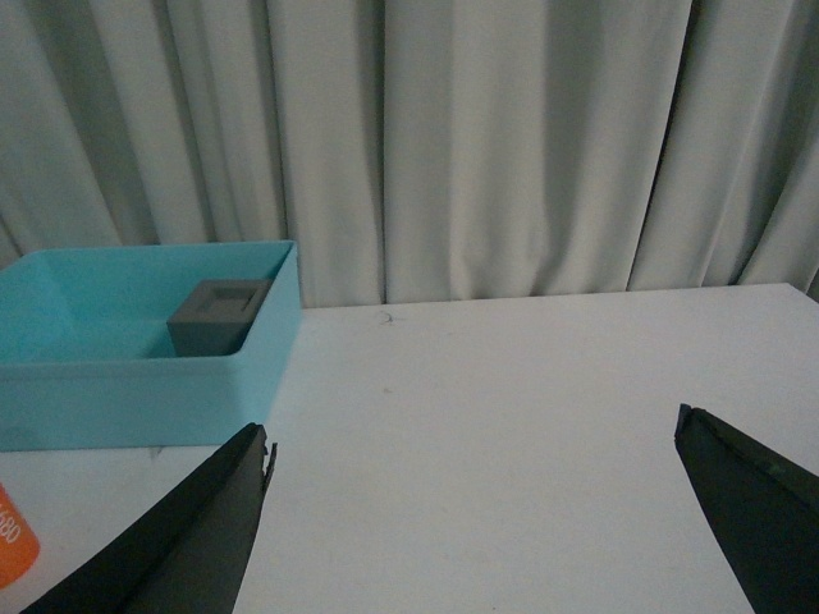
What's the hand-relative offset to the orange cylinder?
[A] left: 28 cm, up: 24 cm and forward: 15 cm [B] right: 28 cm, up: 24 cm and forward: 15 cm [C] left: 28 cm, down: 24 cm and forward: 15 cm [D] right: 28 cm, down: 24 cm and forward: 15 cm
-> C
